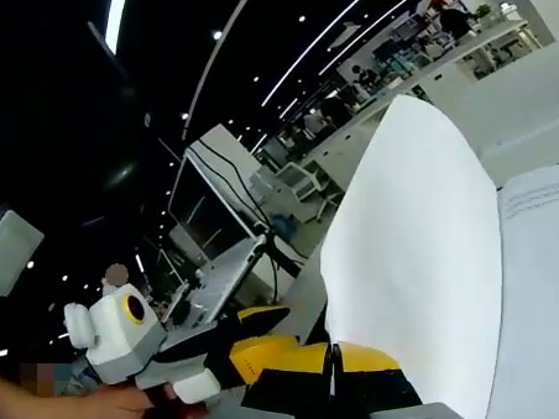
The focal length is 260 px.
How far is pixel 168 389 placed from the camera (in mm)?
145

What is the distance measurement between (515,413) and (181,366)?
0.237 meters

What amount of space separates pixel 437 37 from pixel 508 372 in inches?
200.88

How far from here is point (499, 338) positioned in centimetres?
12.7

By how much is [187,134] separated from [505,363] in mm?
4926

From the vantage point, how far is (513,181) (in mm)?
225

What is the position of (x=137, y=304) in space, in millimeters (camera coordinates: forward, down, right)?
(202, 81, -133)

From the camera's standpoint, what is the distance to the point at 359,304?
0.130 m

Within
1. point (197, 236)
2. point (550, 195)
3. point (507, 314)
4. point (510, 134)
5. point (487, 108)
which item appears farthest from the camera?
point (197, 236)

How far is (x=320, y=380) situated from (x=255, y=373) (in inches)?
3.84

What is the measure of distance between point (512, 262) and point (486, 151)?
283mm

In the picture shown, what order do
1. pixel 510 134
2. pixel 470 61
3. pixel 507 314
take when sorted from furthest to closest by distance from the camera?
pixel 470 61 → pixel 510 134 → pixel 507 314

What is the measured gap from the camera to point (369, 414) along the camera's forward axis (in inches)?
1.97

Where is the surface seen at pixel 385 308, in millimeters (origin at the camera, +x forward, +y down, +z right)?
(127, 54, 57)

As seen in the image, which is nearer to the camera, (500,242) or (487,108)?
(500,242)

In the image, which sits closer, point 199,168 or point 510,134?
point 510,134

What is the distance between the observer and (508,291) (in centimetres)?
14.8

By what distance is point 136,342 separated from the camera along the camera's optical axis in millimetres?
170

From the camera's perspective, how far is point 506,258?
0.565 feet

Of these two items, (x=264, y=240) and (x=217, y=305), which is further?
(x=264, y=240)

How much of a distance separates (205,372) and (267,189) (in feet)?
12.533

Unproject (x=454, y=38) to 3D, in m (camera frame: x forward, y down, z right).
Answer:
(2.853, -2.906, 2.616)

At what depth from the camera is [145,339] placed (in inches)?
7.26
